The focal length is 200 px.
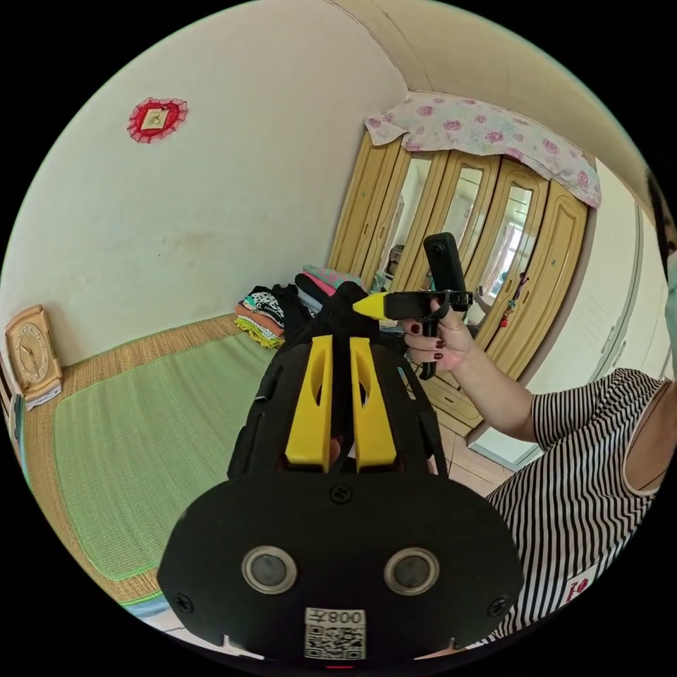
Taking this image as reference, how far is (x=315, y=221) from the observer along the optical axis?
68.37 inches

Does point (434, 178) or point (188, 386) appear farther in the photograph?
point (434, 178)

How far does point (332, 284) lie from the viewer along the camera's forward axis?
159.8 centimetres

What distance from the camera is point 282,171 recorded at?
116.4 centimetres

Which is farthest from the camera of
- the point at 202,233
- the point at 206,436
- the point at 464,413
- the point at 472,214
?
the point at 464,413

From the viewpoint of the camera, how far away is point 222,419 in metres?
0.715

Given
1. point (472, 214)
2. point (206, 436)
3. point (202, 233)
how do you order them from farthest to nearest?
point (472, 214) → point (202, 233) → point (206, 436)

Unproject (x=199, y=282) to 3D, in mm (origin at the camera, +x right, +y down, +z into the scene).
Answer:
(-963, -429, 1107)

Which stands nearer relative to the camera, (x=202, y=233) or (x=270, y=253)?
(x=202, y=233)

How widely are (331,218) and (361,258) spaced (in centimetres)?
55.4

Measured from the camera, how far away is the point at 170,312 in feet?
3.307

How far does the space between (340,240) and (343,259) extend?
227mm

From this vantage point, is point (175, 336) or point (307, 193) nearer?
point (175, 336)

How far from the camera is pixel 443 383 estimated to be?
195.5 cm

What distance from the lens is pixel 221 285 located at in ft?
4.133

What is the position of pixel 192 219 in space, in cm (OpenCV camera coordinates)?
(-90.9, -76.7, 85.7)

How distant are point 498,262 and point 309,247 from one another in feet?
6.090

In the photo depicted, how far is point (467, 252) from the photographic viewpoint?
5.002ft

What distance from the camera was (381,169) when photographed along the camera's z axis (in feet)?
5.266

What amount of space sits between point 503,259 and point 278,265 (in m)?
2.078

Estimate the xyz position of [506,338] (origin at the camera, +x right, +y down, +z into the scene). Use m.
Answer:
(1.499, -0.069, 1.439)

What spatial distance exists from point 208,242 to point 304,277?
0.848 m

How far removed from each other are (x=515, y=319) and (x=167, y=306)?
2.686 metres
